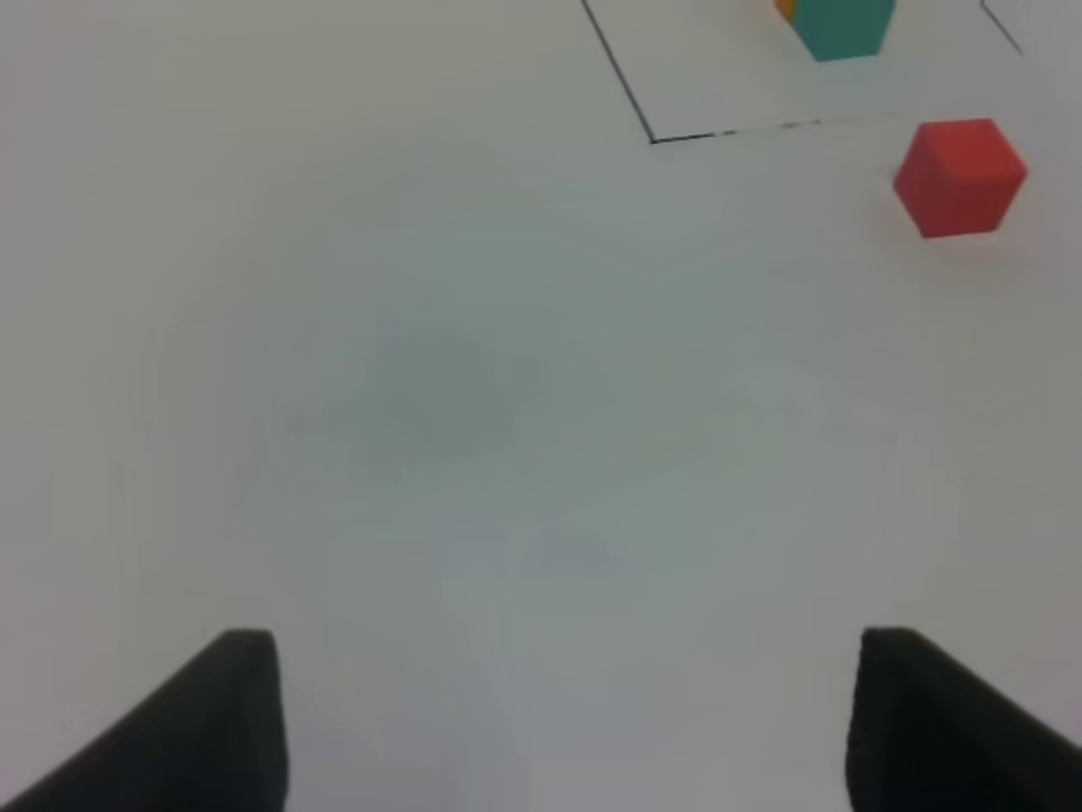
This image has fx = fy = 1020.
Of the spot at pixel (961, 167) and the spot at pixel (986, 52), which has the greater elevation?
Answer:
The spot at pixel (961, 167).
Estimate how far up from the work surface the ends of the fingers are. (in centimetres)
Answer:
Approximately 22.1 cm.
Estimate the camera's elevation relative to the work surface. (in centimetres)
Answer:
Approximately 33.8 cm.
